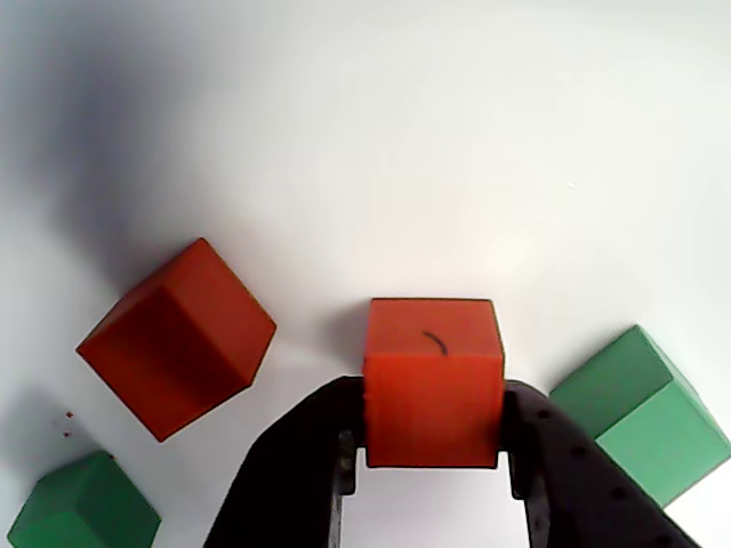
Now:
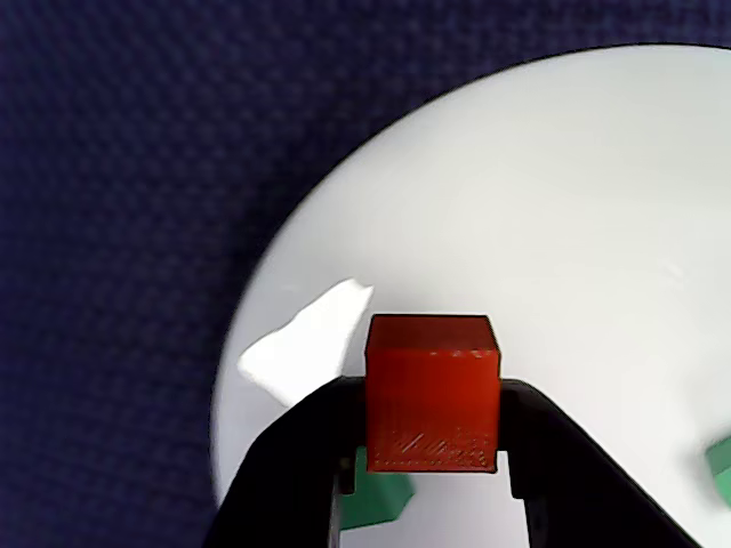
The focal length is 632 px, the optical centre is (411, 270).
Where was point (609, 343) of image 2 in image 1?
[423, 255]
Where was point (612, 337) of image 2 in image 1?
[427, 244]
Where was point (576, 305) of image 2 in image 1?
[349, 203]
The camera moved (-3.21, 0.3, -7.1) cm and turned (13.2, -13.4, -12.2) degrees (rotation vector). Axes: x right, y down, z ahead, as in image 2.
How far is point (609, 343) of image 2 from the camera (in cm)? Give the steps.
Same point in image 1: (423, 255)
Lens distortion: too large to triangulate
Estimated depth ~ 16.7 cm
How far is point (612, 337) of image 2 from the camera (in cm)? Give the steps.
Same point in image 1: (427, 244)
Lens distortion: too large to triangulate
Estimated depth ~ 16.6 cm
